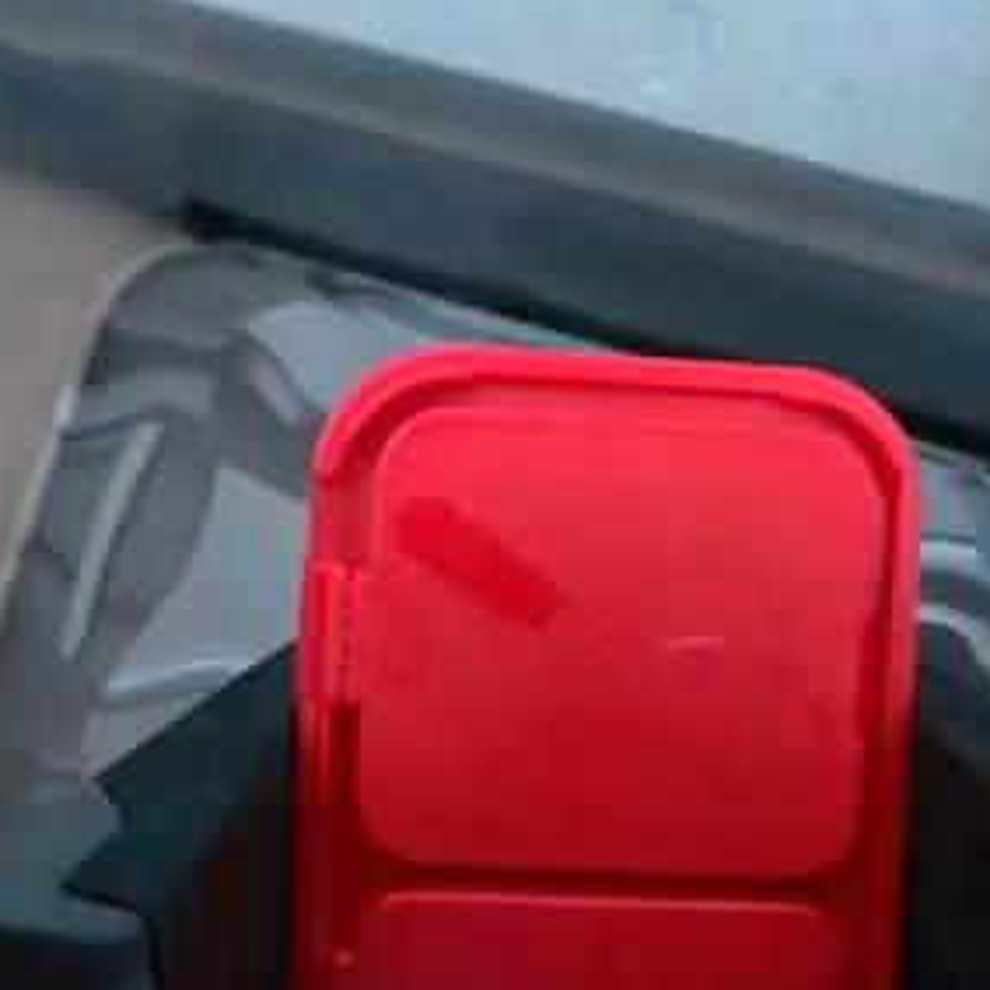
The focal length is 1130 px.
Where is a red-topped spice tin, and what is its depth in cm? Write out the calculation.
Pixel: (617, 676)
Edges: (294, 726), (906, 740)
Apparent size = sqrt((906 - 294)**2 + (740 - 726)**2) = 612 px
True size ~ 4.7 cm
Distance from the camera = focal length * true size / apparent size = 1130 * 4.7 / 612 = 8.7 cm
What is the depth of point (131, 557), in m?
0.199
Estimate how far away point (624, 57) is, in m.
1.125
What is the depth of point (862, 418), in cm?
8.4
